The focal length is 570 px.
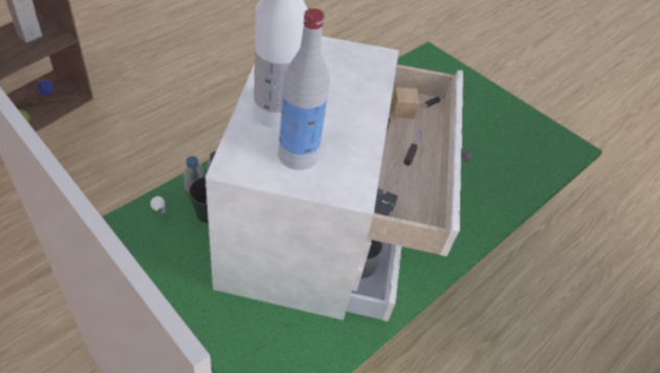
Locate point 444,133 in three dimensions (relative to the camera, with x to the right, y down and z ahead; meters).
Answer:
(0.245, -0.115, 1.254)

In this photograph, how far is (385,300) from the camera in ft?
4.044

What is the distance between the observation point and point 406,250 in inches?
55.87

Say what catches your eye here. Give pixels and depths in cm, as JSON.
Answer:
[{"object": "bottle", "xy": [305, 98], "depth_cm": 90.6}, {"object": "block", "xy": [405, 102], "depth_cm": 125.9}]

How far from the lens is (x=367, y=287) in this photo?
132.2 centimetres

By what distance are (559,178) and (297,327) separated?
87.1cm

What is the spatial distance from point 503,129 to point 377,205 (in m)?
0.822

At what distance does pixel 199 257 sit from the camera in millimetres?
1331

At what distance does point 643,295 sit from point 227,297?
1630 mm

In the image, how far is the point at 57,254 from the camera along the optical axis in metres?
1.114

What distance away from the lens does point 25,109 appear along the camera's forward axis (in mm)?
2395

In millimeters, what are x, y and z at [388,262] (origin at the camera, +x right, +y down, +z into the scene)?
(132, 173, 1316)

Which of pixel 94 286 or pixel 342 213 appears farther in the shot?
pixel 342 213

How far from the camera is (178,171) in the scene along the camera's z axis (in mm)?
2281

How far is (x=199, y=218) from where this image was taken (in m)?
1.389

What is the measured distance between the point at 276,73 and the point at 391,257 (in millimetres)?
528
